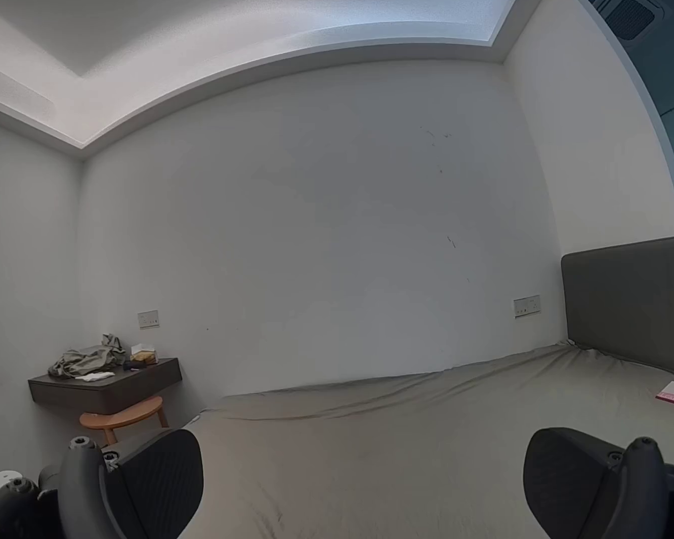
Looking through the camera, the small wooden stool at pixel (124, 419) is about eighty-eight centimetres away.
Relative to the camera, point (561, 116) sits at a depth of one hundred six centimetres.
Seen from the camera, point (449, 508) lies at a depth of forty-three centimetres.
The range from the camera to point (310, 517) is forty-eight centimetres.
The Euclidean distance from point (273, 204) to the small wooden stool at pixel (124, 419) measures one hundred twenty-six centimetres.
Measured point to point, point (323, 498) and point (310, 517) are seven centimetres apart.
